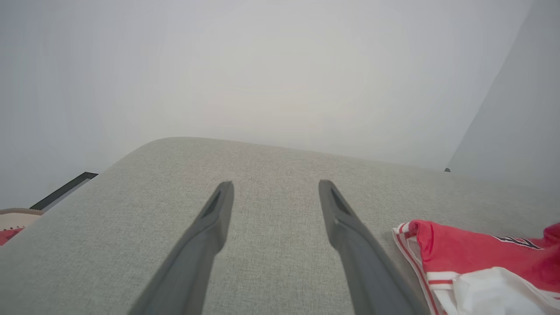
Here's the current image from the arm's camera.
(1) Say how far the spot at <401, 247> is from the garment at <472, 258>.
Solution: The distance is about 6.3 centimeters.
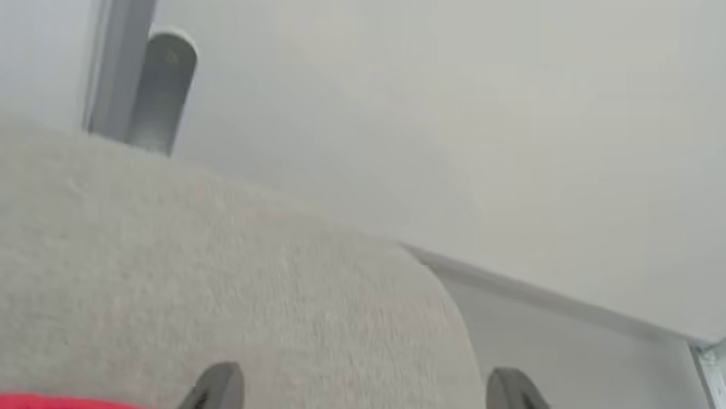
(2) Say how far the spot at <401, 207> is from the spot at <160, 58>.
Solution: The distance is about 33.3 centimeters.
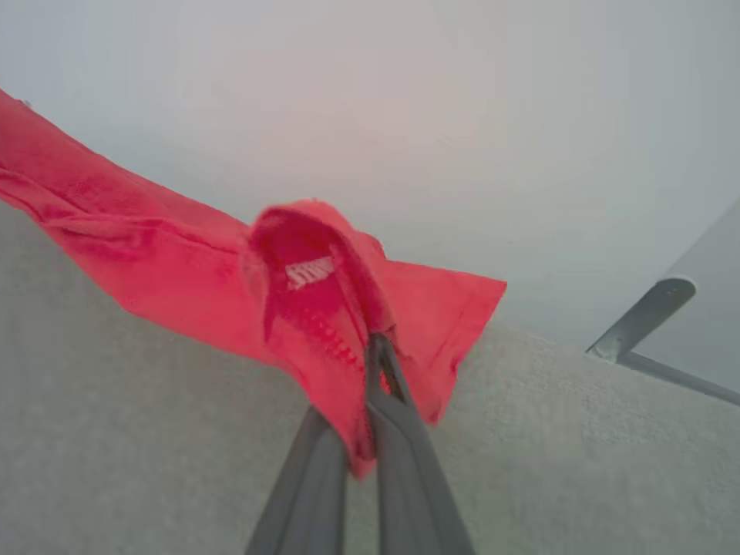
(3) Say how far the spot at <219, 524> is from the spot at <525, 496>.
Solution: The distance is about 15.5 centimeters.
